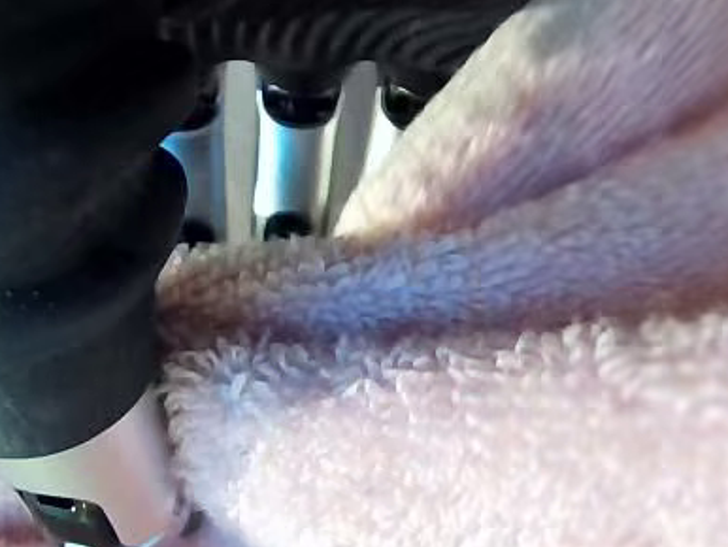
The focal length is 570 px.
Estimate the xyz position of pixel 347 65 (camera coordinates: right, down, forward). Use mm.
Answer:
(-3, -36, 105)

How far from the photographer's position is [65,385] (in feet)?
0.19

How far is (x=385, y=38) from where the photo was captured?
4.11 inches

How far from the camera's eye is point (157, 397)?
0.224ft

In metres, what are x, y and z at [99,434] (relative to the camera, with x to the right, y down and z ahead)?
(-0.031, 0.019, 0.062)

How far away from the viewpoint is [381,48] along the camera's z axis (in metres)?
0.11

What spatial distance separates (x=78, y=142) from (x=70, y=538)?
52 millimetres

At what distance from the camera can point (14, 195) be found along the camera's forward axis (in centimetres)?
4.7

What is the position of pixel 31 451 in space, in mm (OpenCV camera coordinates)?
(-38, 20, 60)

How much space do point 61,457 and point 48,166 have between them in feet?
0.11

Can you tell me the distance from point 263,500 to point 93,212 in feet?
0.14

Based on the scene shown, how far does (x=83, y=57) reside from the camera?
0.06 m

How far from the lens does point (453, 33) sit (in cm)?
10.4

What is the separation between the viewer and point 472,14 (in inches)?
4.02

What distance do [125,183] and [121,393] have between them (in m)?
0.02

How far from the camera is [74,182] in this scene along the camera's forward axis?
0.167ft

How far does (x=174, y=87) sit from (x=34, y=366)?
1.41 inches
